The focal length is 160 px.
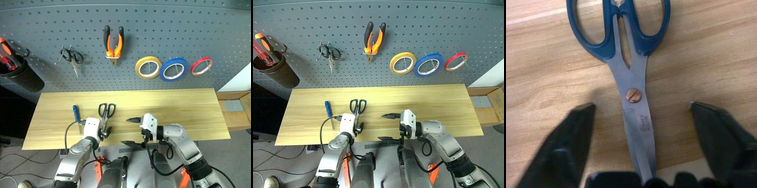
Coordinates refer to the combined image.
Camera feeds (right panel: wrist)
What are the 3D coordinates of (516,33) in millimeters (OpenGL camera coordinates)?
(-95, 50, -129)

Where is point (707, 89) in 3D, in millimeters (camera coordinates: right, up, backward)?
(54, 3, -114)

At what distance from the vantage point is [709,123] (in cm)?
8.2

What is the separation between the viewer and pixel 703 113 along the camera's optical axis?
0.295ft

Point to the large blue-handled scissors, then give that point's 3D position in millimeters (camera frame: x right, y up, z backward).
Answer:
(634, 77), at (2, 12, -111)

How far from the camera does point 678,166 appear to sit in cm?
10.1

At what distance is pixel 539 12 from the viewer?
133 millimetres

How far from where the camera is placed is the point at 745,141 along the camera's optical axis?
0.209 ft

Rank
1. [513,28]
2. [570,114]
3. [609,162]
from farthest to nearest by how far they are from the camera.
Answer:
[513,28], [609,162], [570,114]

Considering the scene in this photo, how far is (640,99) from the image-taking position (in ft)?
0.35

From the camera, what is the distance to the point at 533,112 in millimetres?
115

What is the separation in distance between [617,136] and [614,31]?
7.7cm

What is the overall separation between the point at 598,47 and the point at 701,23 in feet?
0.28

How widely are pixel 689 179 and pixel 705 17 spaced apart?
12.1 cm

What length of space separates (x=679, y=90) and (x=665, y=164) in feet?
0.17

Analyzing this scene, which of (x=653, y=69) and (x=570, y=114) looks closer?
(x=570, y=114)

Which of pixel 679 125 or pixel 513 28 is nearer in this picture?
pixel 679 125

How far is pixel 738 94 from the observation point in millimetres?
112
